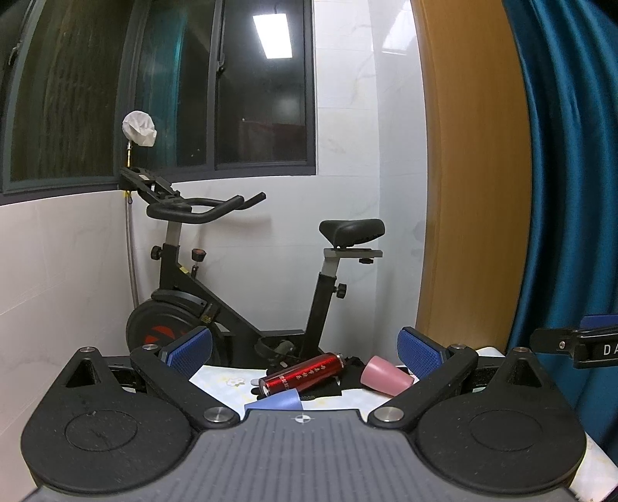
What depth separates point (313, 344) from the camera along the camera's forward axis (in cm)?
101.5

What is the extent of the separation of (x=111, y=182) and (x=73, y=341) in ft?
2.40

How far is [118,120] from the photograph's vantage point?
1094mm

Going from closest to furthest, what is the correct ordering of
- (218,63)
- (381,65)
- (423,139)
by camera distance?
1. (423,139)
2. (381,65)
3. (218,63)

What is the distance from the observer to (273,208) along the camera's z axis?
3.885 ft

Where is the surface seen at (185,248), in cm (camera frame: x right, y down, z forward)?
(-53.8, -6.5, 121.9)

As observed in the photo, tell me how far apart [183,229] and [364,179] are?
0.82 meters

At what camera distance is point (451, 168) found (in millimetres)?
571

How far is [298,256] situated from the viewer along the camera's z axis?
122.6cm

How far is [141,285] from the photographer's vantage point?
4.010 ft

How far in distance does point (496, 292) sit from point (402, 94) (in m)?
0.65

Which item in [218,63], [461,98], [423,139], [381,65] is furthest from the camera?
[218,63]

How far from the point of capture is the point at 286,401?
0.47 metres

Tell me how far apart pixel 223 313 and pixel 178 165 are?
0.77m

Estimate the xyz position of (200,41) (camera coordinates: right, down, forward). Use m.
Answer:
(-0.536, -1.132, 1.083)

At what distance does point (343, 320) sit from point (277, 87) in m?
1.12

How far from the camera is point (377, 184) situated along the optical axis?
3.798ft

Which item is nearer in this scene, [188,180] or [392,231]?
[392,231]

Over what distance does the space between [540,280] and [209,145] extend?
1.39 metres

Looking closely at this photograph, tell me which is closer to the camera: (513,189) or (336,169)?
(513,189)

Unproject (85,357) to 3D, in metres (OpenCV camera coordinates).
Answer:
(-0.076, 0.033, 0.074)

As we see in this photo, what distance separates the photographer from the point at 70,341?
73.7 centimetres

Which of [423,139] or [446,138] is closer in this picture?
[446,138]
